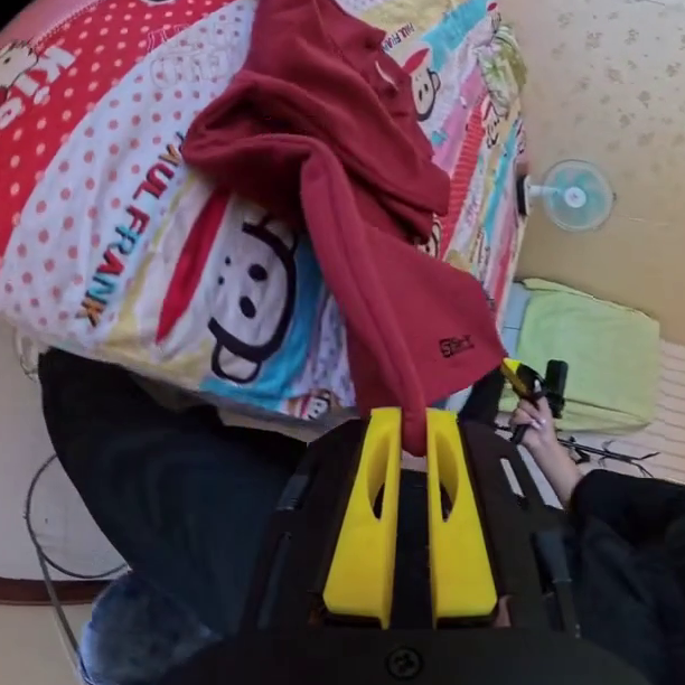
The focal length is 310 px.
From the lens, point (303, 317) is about 34.9cm away.
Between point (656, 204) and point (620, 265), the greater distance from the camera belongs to point (620, 265).
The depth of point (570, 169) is 103.3cm.
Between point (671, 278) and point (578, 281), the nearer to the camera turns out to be point (671, 278).
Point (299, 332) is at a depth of 34.5cm.
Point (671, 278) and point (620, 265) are 35.6cm apart.
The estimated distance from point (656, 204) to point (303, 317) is 181.0cm.
